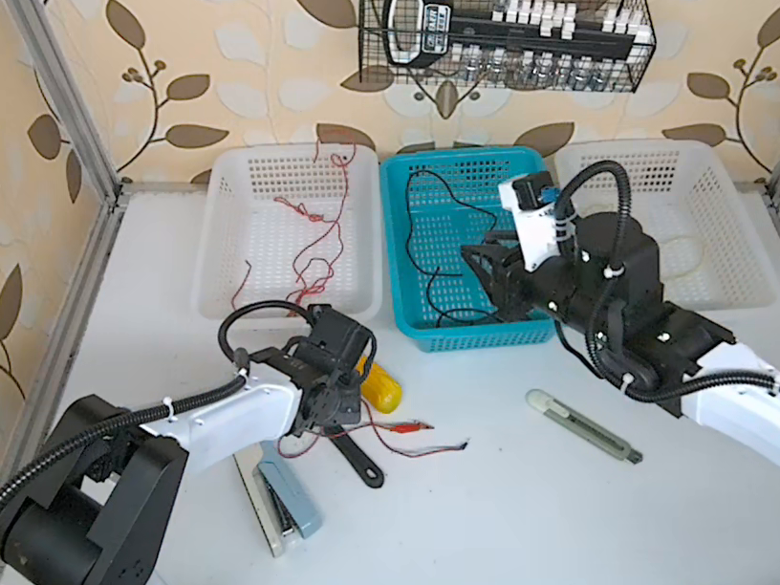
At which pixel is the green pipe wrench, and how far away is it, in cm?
(374, 476), 89.8 cm
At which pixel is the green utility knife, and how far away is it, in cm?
(537, 399), 96.4 cm
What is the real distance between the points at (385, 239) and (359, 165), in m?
0.17
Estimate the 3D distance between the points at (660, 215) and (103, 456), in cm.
95.9
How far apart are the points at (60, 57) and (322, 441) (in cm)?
69.1
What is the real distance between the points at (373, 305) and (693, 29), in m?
0.61
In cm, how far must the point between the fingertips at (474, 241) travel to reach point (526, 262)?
10.5
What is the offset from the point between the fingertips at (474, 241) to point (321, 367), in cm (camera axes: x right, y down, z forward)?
-16.4, 13.2, -5.1
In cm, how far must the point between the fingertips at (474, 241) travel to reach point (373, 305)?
22.1
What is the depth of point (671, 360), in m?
0.57
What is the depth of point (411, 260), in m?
1.12
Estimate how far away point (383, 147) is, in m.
1.19
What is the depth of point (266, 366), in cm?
66.3
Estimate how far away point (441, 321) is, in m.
1.05
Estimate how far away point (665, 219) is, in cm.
118.0
